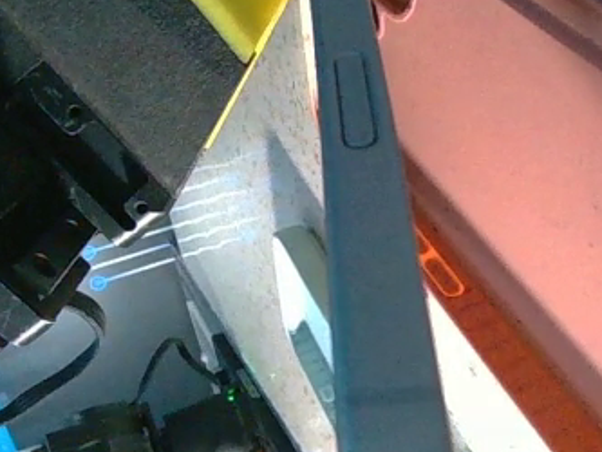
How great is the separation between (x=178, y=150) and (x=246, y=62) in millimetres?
25

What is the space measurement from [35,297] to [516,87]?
0.107m

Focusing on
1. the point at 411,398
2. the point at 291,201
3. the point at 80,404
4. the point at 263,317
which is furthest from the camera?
the point at 80,404

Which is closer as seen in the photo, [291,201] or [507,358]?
[507,358]

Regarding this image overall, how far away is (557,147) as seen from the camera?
9.7 centimetres

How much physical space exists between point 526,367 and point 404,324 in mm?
64

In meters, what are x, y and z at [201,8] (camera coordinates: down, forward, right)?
(-0.045, 0.152, -0.020)

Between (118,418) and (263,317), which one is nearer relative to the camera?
(263,317)

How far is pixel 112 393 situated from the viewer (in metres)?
0.842

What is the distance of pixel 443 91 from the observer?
122mm

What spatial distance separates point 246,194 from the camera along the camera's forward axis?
0.348m

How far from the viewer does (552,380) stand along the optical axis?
116 mm

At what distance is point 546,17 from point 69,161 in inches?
4.79

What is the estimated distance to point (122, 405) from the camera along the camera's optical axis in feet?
1.682

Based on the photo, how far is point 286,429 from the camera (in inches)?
18.50

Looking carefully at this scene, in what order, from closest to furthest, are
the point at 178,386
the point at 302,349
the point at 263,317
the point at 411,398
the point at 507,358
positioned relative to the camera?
the point at 411,398
the point at 507,358
the point at 302,349
the point at 263,317
the point at 178,386

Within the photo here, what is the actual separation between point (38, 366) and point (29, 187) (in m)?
0.690

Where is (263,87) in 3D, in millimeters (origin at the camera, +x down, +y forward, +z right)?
(-50, 265, -13)

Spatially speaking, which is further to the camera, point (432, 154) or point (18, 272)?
point (18, 272)

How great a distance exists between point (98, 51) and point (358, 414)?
0.119m

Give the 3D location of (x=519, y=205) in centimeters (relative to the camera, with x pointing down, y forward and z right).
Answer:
(-0.3, 11.2, 3.6)

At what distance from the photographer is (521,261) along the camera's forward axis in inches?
4.60

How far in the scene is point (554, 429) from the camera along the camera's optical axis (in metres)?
0.111
